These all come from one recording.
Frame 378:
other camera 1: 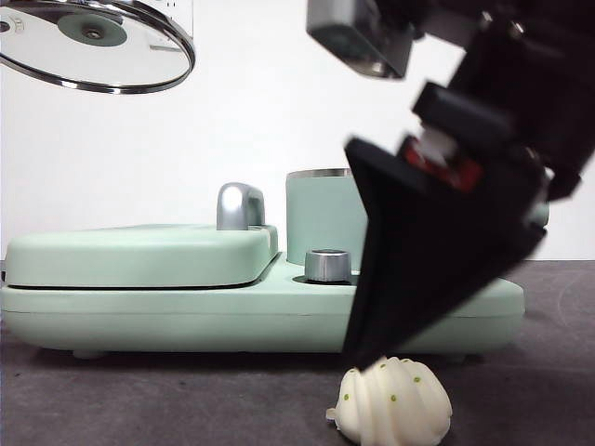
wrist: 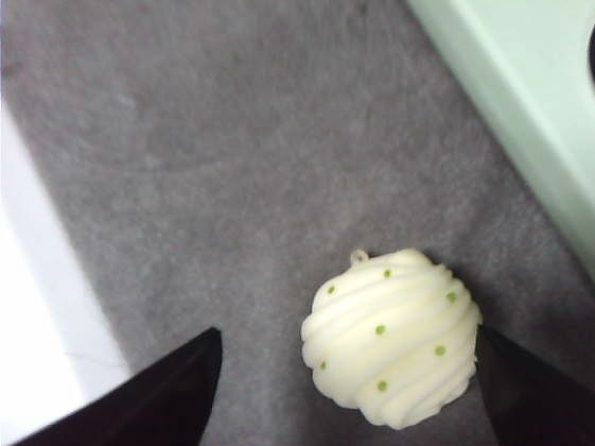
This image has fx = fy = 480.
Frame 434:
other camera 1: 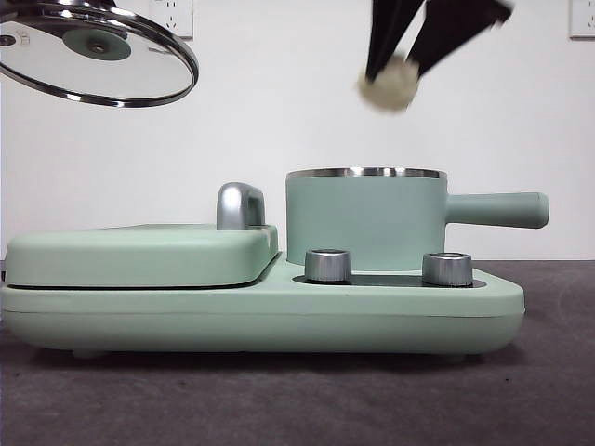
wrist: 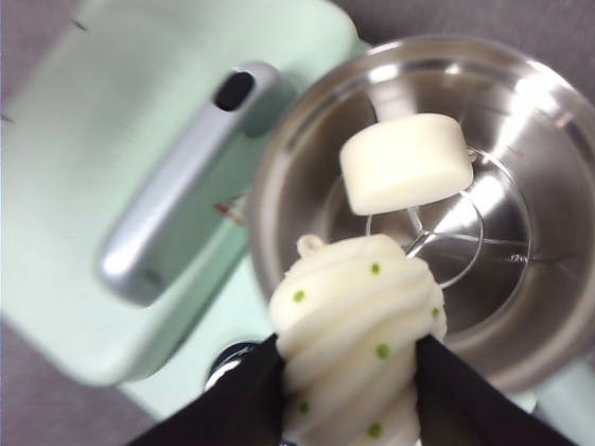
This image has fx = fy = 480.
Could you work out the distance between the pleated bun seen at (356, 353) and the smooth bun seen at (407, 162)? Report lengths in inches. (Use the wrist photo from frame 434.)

5.0

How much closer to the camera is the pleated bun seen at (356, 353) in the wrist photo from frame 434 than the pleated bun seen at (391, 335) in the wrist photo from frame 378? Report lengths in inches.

1.3

